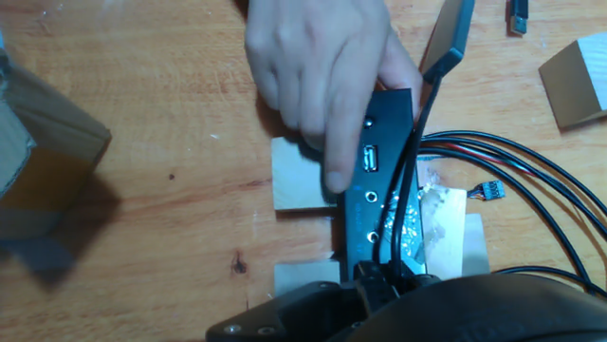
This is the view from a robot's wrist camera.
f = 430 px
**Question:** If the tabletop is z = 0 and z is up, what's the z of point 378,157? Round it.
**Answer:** about 9 cm

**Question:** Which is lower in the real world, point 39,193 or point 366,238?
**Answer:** point 39,193

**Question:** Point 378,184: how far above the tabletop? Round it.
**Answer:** about 9 cm

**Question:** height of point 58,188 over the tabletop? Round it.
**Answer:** about 3 cm

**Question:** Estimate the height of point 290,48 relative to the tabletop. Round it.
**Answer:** about 11 cm

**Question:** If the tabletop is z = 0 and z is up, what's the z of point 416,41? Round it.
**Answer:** about 0 cm

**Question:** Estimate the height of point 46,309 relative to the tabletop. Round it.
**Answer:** about 0 cm

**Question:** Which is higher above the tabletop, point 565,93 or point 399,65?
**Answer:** point 399,65

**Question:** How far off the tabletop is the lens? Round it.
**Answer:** about 32 cm

